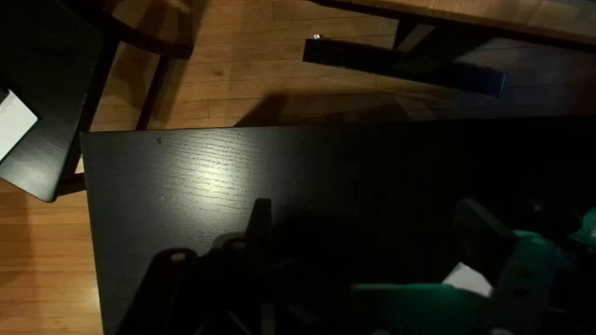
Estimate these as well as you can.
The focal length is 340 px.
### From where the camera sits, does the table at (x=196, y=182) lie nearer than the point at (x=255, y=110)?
yes

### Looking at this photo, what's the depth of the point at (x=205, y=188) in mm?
502

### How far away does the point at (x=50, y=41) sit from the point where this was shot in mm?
788

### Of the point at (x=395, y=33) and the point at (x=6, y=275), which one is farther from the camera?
point at (x=6, y=275)

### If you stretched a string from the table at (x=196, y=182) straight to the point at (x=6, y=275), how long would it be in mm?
1406

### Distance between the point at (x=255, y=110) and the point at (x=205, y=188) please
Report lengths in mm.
749

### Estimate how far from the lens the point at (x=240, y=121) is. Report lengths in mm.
1222

